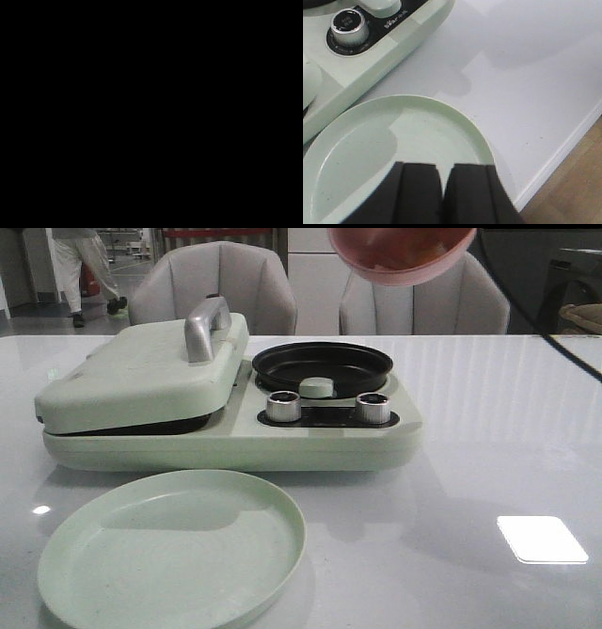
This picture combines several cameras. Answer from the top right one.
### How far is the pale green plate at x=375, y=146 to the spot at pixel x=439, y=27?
That's roughly 6.6 inches.

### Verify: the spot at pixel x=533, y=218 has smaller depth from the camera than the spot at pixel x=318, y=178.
No.

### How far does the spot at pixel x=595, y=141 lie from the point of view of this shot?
That's 50.4 inches.

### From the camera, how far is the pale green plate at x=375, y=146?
Approximately 15.1 inches.

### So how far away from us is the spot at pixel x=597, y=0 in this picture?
Approximately 18.7 inches.

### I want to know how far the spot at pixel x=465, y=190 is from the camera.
Looks like 3.9 inches.

